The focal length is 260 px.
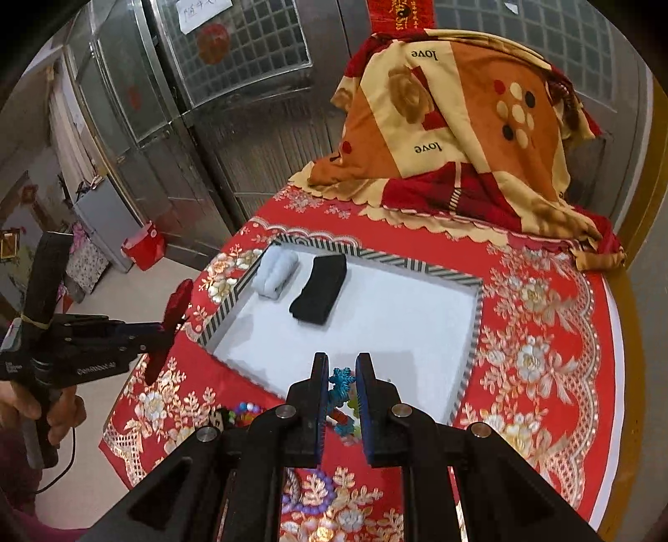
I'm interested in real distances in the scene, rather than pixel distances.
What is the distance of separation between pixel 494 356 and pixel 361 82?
0.589 m

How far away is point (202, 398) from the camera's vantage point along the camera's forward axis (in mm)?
303

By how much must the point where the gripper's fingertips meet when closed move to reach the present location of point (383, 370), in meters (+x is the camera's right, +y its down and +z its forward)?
(0.053, 0.050, 0.160)

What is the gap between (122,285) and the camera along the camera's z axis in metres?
1.989

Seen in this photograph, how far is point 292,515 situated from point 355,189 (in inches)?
21.80

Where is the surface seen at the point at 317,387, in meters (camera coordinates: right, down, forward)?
(-0.008, 0.036, 0.095)

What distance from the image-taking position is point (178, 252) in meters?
2.002

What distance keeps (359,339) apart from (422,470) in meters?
0.265

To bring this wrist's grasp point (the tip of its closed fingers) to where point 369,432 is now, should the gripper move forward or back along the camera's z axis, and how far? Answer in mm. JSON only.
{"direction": "back", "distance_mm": 54}

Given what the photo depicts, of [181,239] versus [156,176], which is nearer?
[156,176]

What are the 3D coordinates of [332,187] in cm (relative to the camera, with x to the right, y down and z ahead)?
(-0.8, -23.9, 53.2)

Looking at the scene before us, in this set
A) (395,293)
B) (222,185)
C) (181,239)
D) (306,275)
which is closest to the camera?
(395,293)

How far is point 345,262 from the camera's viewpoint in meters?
0.363

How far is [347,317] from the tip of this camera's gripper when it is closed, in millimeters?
212

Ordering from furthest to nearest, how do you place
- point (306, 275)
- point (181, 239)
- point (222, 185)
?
point (181, 239) > point (222, 185) > point (306, 275)

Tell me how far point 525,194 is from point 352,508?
543 mm

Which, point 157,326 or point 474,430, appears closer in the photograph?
point 474,430

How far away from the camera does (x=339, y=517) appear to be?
0.195 m

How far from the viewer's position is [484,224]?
1.311 feet

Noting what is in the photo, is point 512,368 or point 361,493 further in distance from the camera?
point 512,368

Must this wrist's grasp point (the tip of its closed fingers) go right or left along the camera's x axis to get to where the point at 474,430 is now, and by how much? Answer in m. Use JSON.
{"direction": "right", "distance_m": 0.043}

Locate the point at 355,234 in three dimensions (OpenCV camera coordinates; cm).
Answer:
(3.2, -10.9, 44.3)

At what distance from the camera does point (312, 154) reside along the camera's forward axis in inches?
31.30

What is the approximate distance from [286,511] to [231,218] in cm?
140.0

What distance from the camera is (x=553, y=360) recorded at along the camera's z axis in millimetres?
240

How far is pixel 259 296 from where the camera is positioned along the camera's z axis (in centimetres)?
39.2

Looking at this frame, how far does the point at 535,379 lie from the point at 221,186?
139.6 cm
